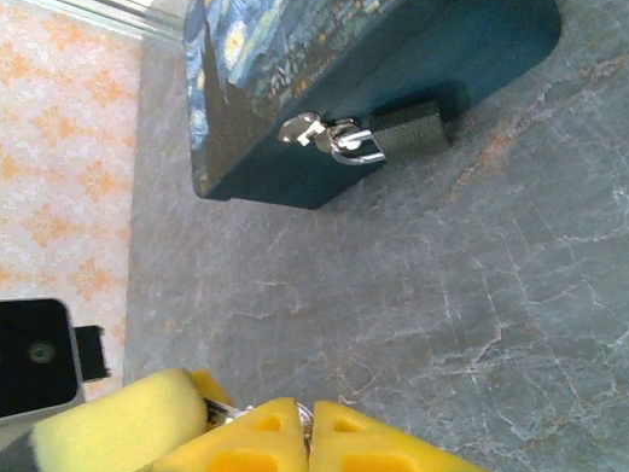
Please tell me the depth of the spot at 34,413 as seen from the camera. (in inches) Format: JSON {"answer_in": 6.2}
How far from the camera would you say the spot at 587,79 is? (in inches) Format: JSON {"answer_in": 6.5}
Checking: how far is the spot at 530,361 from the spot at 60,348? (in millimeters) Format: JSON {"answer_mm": 174}
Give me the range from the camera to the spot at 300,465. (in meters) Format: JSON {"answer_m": 0.066}
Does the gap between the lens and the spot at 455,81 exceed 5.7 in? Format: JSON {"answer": true}
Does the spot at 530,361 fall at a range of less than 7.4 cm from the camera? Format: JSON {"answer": false}
